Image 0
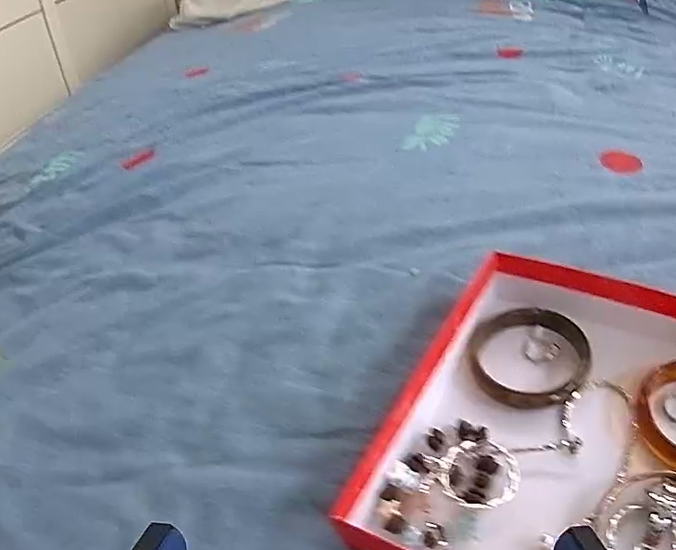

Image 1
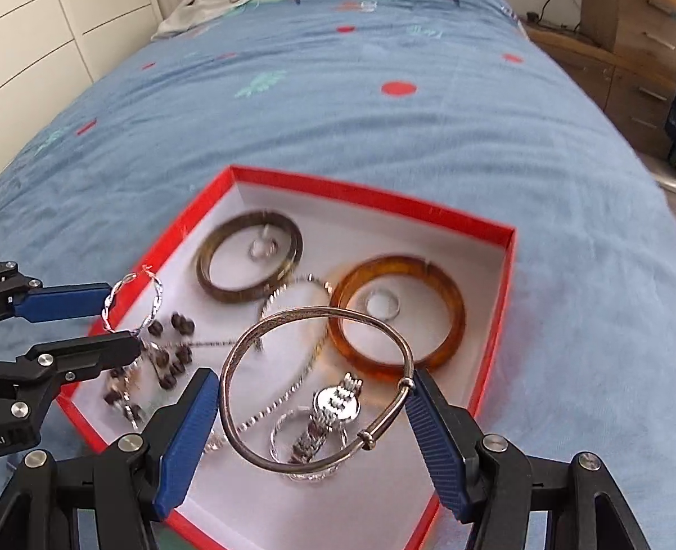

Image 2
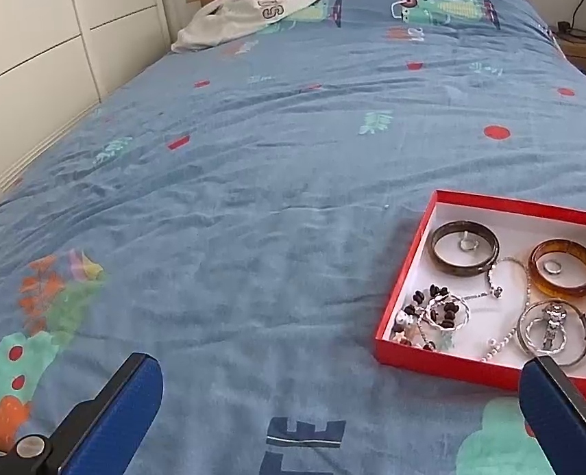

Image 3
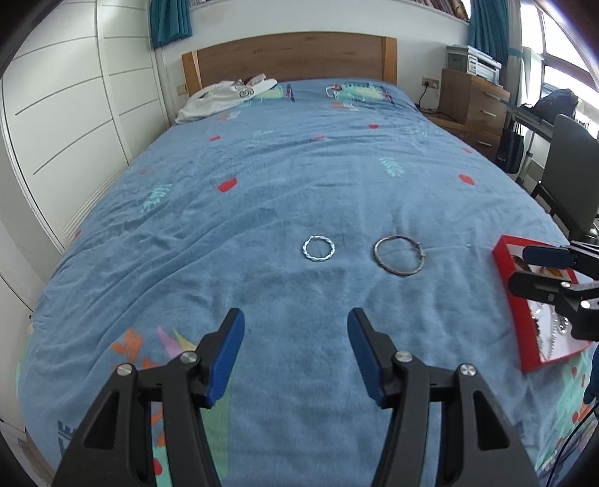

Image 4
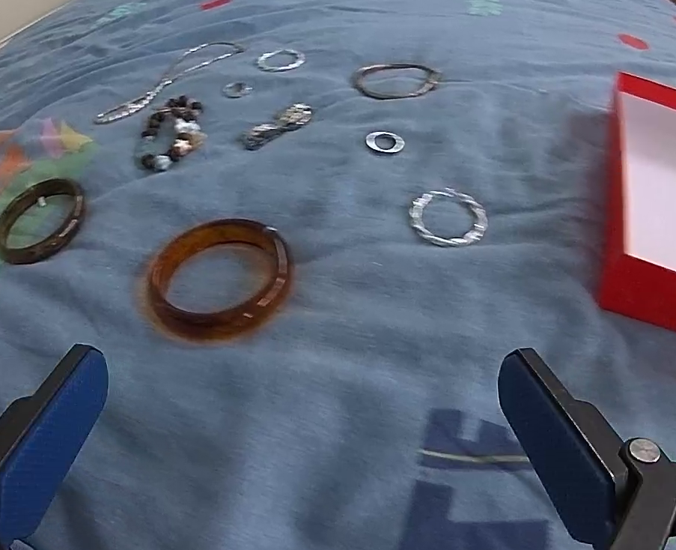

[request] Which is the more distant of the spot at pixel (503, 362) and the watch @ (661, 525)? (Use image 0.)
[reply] the spot at pixel (503, 362)
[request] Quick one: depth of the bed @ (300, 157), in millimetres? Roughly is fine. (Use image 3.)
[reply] approximately 488 mm
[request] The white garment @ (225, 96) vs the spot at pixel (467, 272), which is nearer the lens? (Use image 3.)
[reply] the spot at pixel (467, 272)
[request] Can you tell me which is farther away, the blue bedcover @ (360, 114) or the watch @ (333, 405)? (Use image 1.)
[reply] the blue bedcover
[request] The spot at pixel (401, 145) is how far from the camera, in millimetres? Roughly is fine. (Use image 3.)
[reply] approximately 551 mm
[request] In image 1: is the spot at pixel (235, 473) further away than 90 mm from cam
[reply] yes
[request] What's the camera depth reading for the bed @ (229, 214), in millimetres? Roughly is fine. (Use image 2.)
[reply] approximately 541 mm
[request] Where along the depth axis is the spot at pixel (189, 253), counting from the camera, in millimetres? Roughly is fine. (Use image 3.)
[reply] approximately 304 mm
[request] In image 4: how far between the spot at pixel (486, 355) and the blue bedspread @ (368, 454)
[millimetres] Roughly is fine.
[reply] approximately 66 mm
